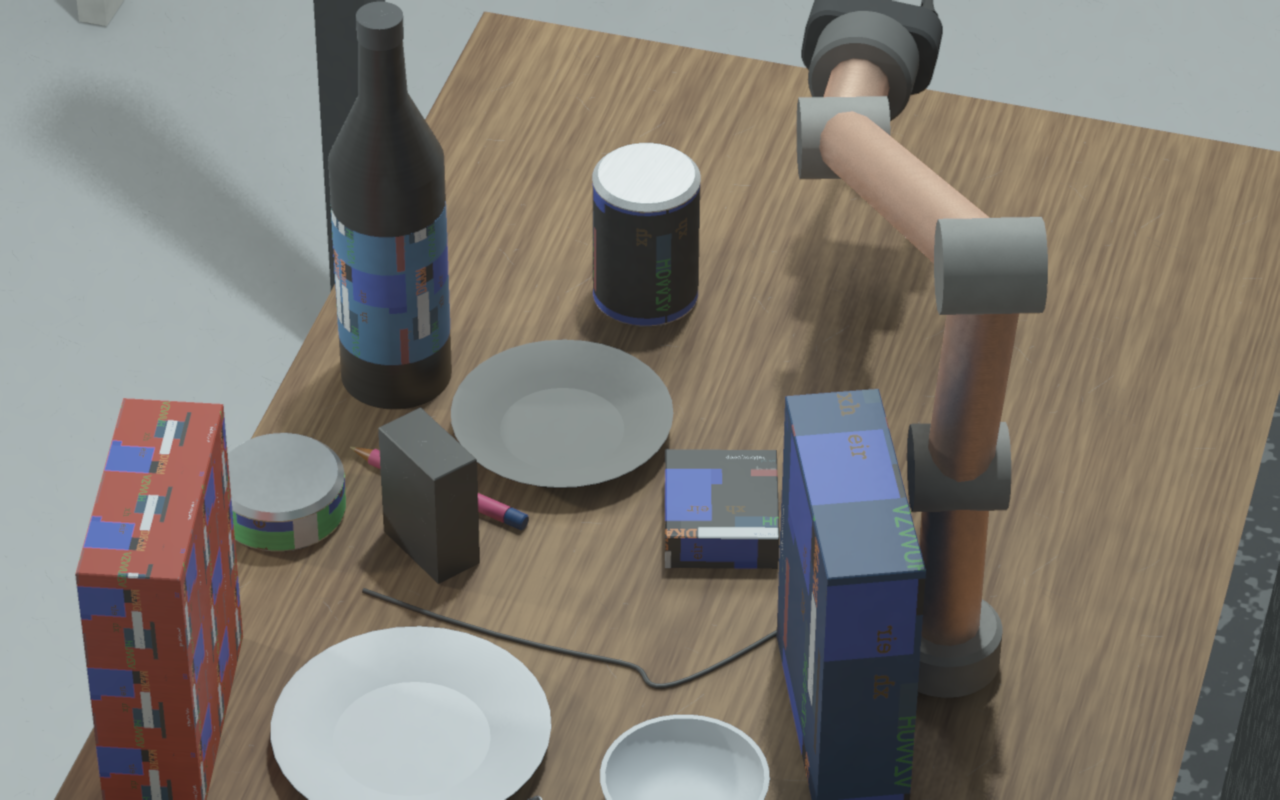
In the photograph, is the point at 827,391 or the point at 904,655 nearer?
the point at 904,655

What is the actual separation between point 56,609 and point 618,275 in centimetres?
127.4

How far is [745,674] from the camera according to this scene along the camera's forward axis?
101.15 inches

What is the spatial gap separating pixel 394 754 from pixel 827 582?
0.33 metres

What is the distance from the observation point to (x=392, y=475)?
2.62 meters

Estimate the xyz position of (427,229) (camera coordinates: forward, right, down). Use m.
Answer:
(2.668, -0.139, -0.112)

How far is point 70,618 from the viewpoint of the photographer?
3900mm

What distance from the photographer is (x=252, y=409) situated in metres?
4.13

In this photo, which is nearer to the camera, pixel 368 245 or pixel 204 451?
pixel 204 451

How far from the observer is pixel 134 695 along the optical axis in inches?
94.95

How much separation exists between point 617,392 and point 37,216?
1.73 meters

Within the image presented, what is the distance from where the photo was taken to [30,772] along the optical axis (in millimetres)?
3748

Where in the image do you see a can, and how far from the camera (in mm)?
(285, 491), 2644 mm

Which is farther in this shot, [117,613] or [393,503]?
[393,503]

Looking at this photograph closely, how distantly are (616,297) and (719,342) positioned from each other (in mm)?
78

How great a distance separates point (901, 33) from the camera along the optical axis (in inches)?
107.94

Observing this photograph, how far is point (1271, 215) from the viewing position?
2920 mm

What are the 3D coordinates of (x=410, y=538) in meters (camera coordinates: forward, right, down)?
(2.635, -0.149, 0.090)
